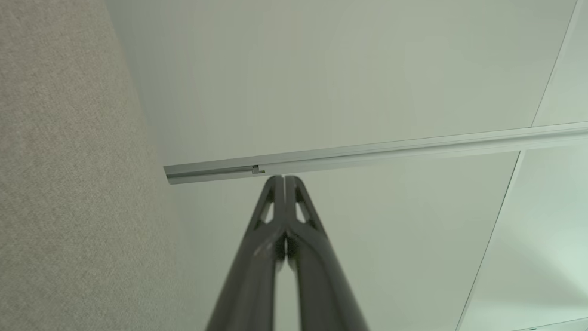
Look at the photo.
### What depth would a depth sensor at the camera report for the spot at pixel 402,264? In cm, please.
106.4 centimetres

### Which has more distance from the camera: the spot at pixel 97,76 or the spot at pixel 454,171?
the spot at pixel 454,171

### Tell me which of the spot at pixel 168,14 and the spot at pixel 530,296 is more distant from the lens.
the spot at pixel 530,296

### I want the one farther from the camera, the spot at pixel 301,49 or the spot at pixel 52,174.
the spot at pixel 301,49

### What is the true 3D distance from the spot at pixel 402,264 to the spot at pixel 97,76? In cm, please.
107.4 centimetres

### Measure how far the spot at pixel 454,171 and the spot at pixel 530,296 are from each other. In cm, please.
81.2 centimetres

